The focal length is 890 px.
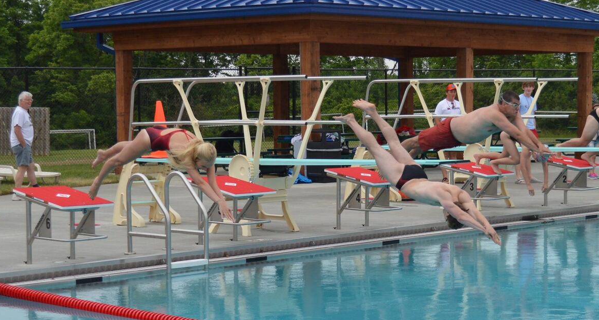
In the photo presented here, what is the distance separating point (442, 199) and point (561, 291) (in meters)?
1.57

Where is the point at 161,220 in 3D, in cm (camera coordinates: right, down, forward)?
(-183, 81, 1177)

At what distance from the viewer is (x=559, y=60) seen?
134 feet

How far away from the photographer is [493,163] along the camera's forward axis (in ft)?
41.3

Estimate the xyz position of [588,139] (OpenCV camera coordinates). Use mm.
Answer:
(4952, -353, 15408)

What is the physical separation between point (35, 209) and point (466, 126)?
6753mm

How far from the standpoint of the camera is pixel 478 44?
1841 cm

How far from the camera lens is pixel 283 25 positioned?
1586 centimetres

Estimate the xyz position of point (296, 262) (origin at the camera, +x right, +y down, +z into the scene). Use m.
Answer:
(-0.03, 1.10, 9.57)

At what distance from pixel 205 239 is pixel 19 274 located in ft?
5.86

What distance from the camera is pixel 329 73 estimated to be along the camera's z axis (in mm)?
30166

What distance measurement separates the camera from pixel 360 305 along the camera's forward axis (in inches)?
299

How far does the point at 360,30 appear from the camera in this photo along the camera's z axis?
53.4ft

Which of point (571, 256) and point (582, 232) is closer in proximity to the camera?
point (571, 256)

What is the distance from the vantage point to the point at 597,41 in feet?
135

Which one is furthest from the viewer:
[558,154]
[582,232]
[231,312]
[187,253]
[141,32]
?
[141,32]

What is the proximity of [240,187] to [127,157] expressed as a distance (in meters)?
1.30

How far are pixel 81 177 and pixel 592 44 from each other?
11990 mm

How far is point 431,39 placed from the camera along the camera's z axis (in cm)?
1740

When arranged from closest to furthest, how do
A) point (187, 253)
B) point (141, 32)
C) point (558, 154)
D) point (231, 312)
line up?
point (231, 312), point (187, 253), point (558, 154), point (141, 32)

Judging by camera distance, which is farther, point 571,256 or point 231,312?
point 571,256

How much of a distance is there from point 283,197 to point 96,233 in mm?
2311

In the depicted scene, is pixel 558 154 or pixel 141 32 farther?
pixel 141 32
